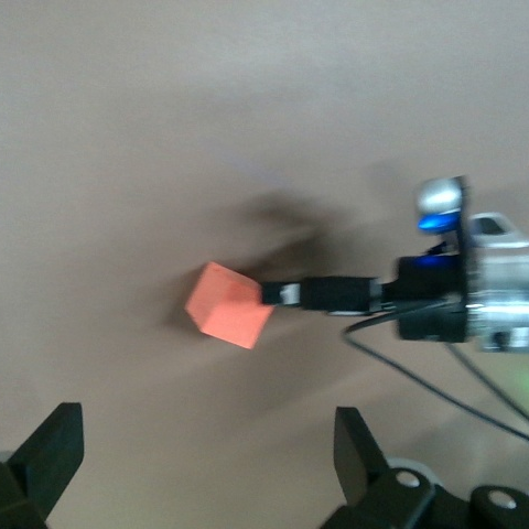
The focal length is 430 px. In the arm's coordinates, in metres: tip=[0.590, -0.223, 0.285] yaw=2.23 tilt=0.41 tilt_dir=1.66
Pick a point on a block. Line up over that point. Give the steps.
Block: pixel (224, 305)
Where the gripper would land: (123, 251)
Gap right in the image ≈ 0.085 m
Gap up in the image ≈ -0.051 m
Image right, in the arm's axes = (cos(yaw), sin(yaw)) = (cos(2.23), sin(2.23)) = (-0.612, 0.790)
Image up, in the arm's axes = (-sin(yaw), cos(yaw)) = (-0.790, -0.612)
Move = gap right * image right + gap up * image up = 0.085 * (-0.612, 0.790) + (-0.051) * (-0.790, -0.612) = (-0.012, 0.098) m
Target = tip + move = (0.590, -0.223) + (-0.012, 0.098) = (0.578, -0.125) m
Distance to move = sqrt((-0.012)^2 + 0.098^2) = 0.099 m
Lined up already (within 0.02 m)? 0.099 >= 0.02, so no
